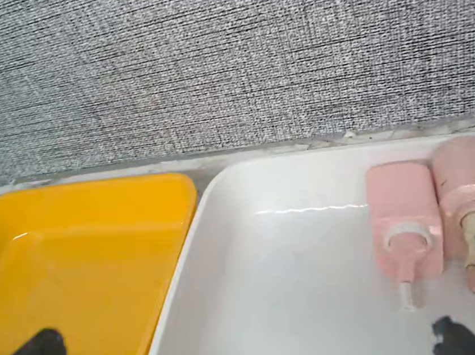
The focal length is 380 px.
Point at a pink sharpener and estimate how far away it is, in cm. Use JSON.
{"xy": [408, 239], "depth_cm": 29.9}
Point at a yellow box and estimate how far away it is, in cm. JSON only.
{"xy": [64, 256], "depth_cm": 52.2}
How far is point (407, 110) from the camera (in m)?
0.508
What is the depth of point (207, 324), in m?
0.354
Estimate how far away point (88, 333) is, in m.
0.424
